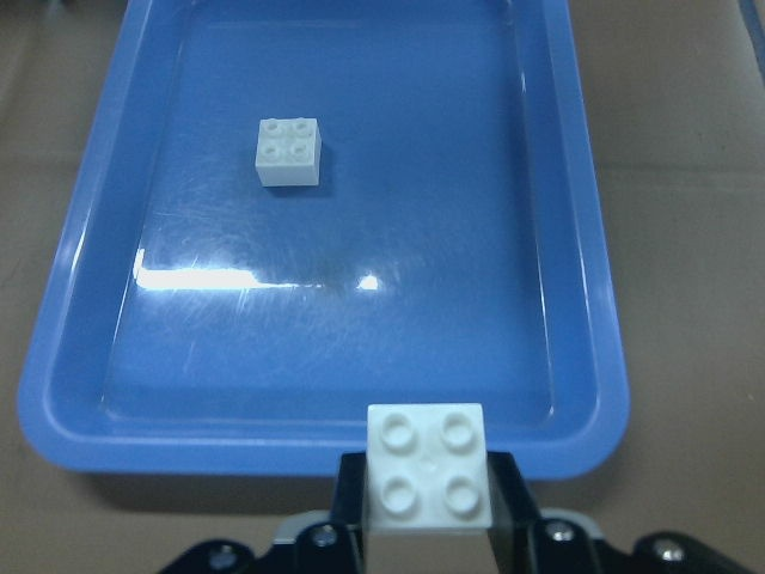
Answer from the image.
**Teleop here, how wide is the white block located at x=426, y=449 so I can set the jaws in m? Number only.**
0.031

**What's the as-the-crow-flies distance from the blue tray located at x=227, y=319 to the white block located at x=426, y=449 in m? Number only.**
0.168

**Which is farther away in this picture, the white block located at x=426, y=449 or the blue tray located at x=227, y=319?**
blue tray

